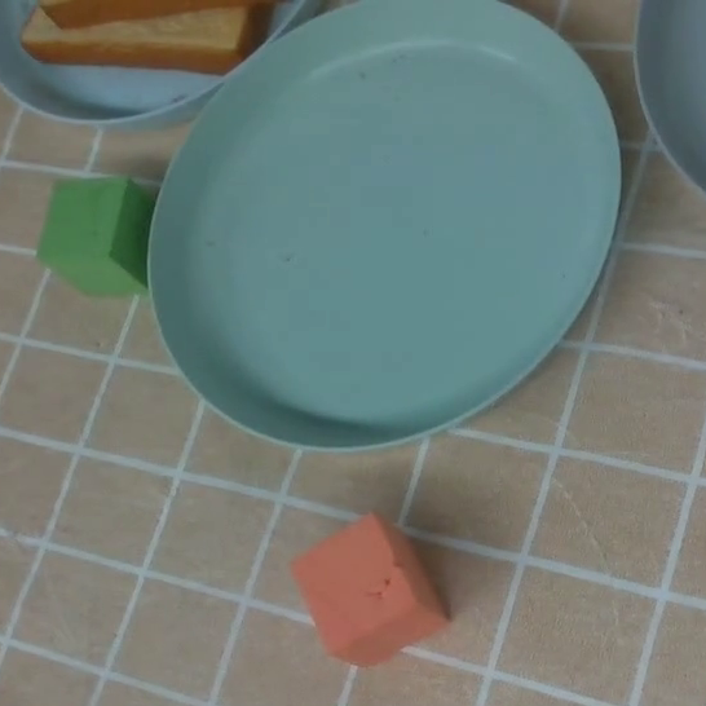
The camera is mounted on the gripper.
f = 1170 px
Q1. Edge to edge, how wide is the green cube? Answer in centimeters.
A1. 4.1 cm.

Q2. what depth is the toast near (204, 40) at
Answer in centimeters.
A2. 48.5 cm.

